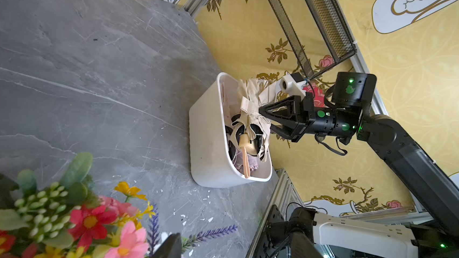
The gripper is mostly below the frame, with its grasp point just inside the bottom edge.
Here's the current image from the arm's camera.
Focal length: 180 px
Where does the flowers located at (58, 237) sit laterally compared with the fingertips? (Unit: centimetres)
11 to the left
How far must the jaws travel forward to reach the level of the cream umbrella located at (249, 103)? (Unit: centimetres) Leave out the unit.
32
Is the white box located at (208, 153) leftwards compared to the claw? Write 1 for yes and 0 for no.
1
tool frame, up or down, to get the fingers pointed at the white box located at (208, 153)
down
